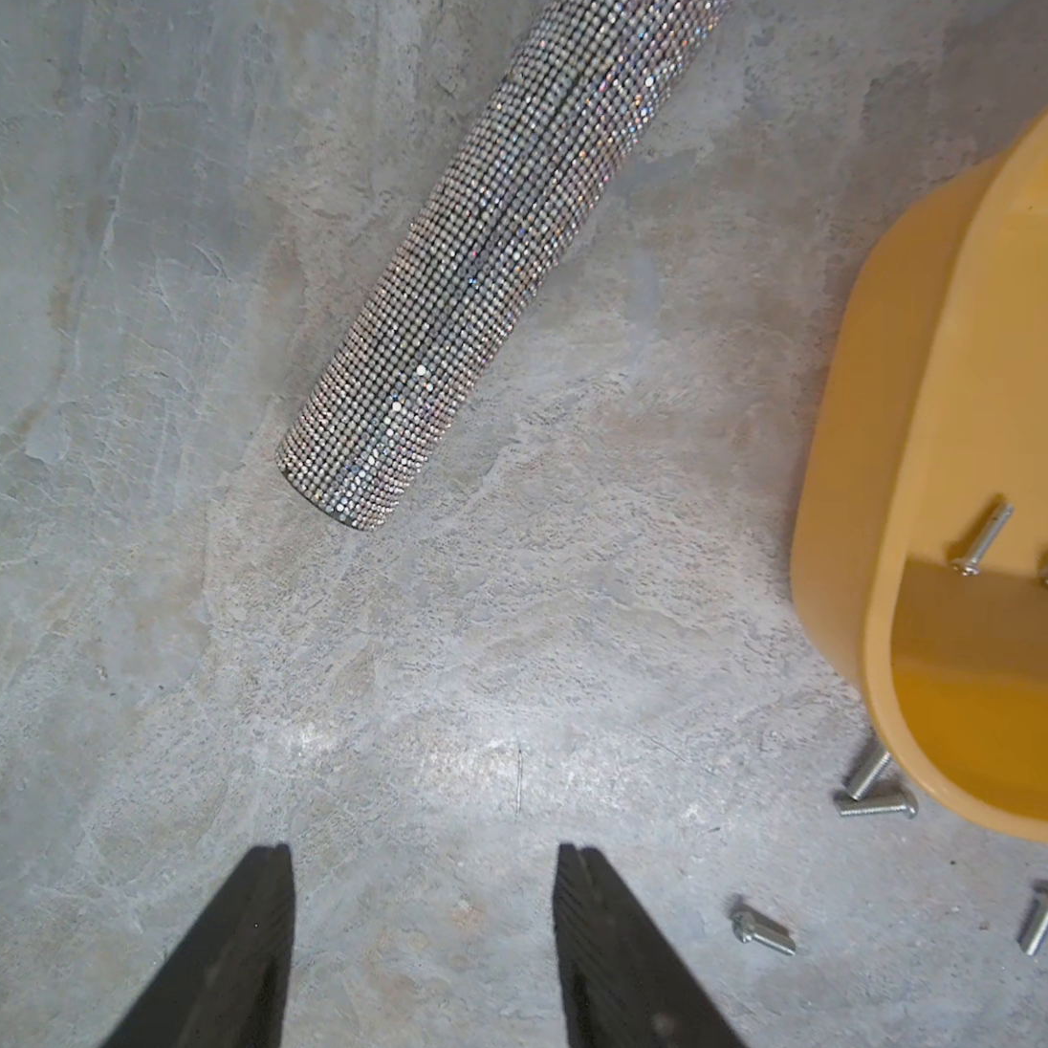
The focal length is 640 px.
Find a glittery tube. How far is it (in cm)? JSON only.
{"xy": [634, 9], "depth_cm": 14.8}
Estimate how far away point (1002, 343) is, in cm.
18.7
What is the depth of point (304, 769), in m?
0.23
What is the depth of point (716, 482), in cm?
20.4
